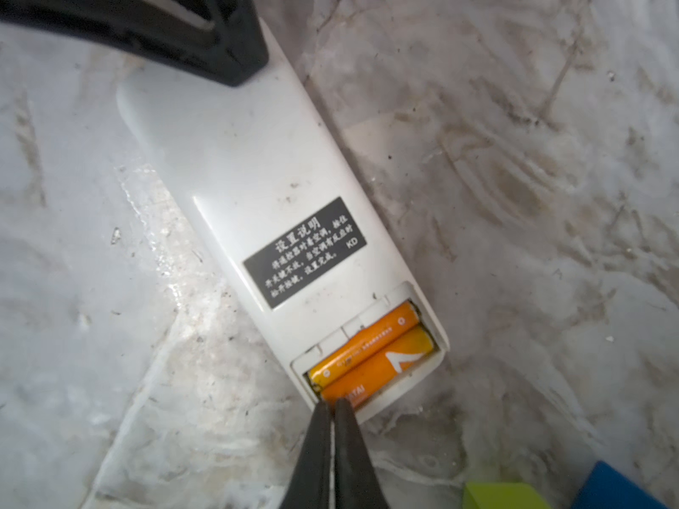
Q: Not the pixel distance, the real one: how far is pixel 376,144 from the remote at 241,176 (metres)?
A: My estimate is 0.053 m.
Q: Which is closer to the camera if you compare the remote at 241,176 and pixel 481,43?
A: the remote at 241,176
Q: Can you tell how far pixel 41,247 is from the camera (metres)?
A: Roughly 0.098 m from the viewpoint.
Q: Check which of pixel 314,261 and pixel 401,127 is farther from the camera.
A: It's pixel 401,127.
